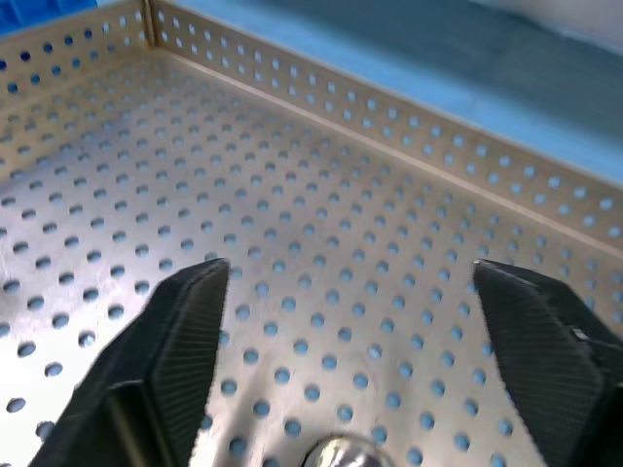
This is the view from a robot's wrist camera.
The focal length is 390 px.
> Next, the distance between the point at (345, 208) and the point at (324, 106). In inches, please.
3.6 inches.
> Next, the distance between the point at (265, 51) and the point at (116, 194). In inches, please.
5.7 inches.
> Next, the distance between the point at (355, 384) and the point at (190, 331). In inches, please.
4.2 inches.
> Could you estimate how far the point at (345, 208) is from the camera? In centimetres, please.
22.3 centimetres.
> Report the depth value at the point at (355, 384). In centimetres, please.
16.0 centimetres.
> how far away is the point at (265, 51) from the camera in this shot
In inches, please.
10.6 inches.
